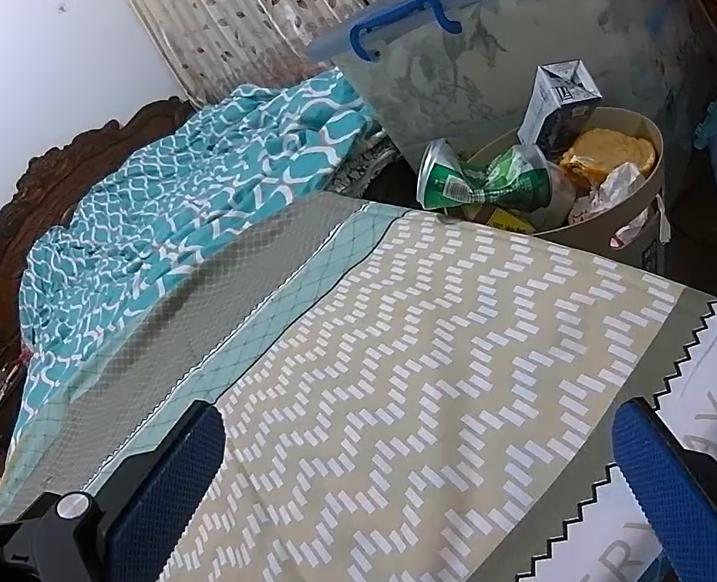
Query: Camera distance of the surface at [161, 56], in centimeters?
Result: 231.4 cm.
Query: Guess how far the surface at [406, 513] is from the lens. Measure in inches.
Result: 8.3 in.
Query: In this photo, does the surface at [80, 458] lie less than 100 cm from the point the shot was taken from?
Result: Yes.
